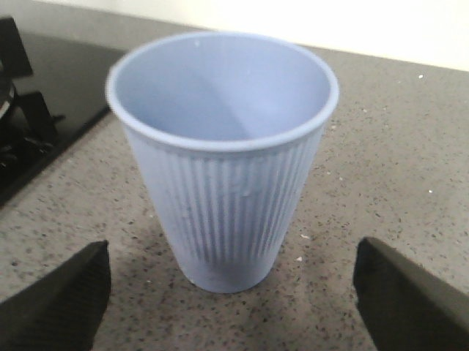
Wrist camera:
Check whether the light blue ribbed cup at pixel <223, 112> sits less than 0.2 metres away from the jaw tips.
Yes.
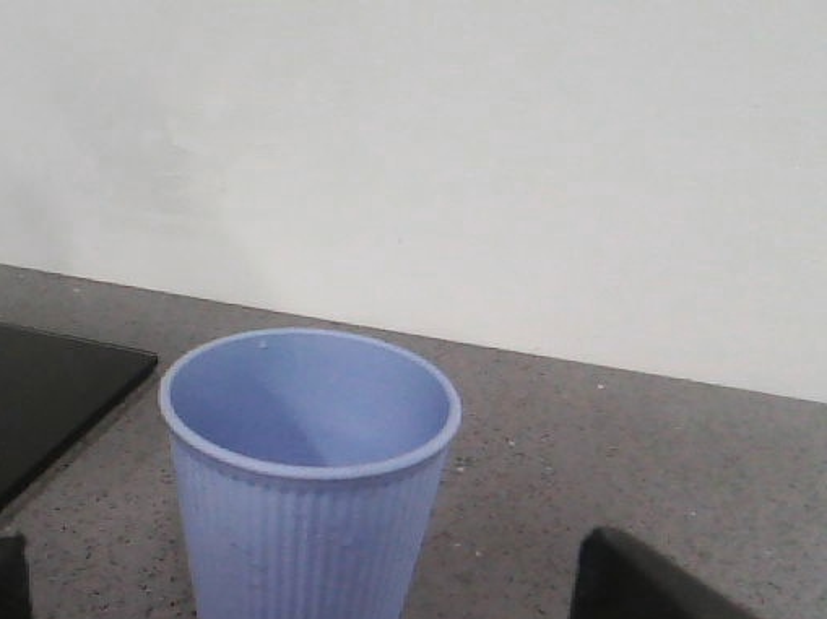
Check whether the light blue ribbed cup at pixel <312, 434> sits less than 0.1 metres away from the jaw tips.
No.
